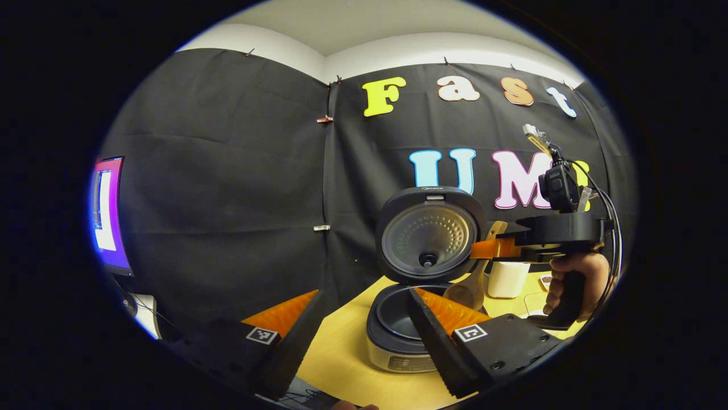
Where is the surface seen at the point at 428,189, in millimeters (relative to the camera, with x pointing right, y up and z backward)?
(119, 34, -315)

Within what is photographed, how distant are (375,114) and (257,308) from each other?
136.4 centimetres

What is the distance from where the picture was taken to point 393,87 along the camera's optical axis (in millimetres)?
915

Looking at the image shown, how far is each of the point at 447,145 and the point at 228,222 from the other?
3.541 ft

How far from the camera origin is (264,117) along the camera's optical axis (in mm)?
695

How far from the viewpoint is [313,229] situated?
98.8cm

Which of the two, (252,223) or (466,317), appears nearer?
(466,317)

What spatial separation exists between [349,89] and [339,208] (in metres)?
0.977

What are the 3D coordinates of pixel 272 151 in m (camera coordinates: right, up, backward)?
(-0.439, 0.299, -0.759)

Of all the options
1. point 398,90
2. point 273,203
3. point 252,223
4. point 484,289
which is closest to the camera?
point 484,289

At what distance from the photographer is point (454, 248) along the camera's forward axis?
367 millimetres

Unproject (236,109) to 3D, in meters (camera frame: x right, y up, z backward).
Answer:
(-0.574, 0.501, -0.554)

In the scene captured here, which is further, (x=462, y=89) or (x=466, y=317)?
(x=462, y=89)

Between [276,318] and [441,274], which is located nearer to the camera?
[276,318]

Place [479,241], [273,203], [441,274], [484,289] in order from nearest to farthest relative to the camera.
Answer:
1. [479,241]
2. [441,274]
3. [484,289]
4. [273,203]

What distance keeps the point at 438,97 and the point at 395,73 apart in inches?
15.47

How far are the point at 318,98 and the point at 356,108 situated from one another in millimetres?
279

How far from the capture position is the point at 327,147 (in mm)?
1084

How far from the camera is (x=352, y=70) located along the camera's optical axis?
3.498ft

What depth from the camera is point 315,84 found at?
97.3cm

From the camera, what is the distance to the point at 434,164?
2.780 feet

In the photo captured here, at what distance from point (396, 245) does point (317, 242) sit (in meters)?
0.709

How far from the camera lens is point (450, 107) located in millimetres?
774
